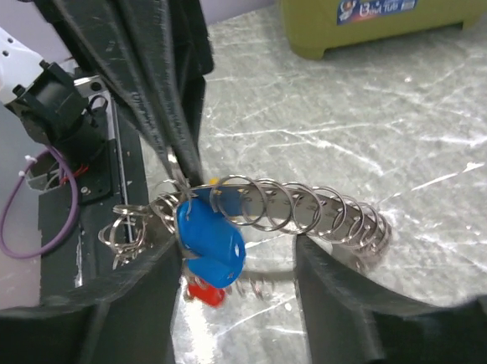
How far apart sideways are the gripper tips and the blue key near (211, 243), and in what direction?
Left by 10 mm.
